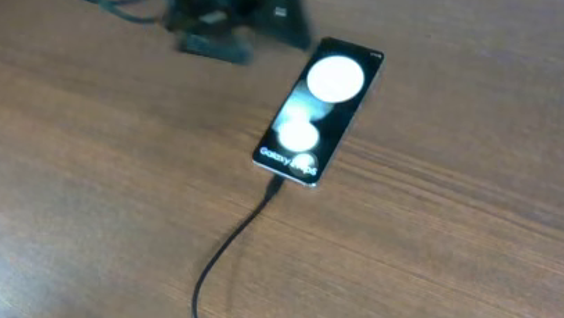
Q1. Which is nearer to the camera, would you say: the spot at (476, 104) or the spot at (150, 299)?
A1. The spot at (150, 299)

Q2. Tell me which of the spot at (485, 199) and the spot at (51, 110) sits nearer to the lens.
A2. The spot at (485, 199)

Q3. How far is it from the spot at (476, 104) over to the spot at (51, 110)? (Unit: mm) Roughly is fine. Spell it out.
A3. Four hundred fifty-nine millimetres

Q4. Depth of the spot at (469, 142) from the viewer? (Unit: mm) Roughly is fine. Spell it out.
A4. Four hundred forty millimetres

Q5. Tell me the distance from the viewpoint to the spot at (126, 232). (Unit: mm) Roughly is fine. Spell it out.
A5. Four hundred twenty-seven millimetres

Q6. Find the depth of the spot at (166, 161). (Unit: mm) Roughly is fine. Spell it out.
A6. Four hundred sixty-one millimetres

